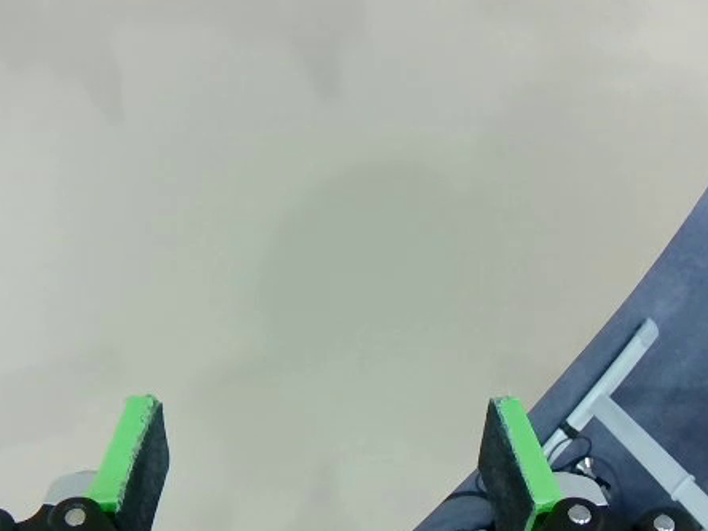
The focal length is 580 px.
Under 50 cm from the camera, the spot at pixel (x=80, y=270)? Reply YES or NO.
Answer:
YES
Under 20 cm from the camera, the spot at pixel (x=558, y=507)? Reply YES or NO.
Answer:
YES
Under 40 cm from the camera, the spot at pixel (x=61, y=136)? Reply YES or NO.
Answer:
YES
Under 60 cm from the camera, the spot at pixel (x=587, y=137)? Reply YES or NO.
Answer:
YES
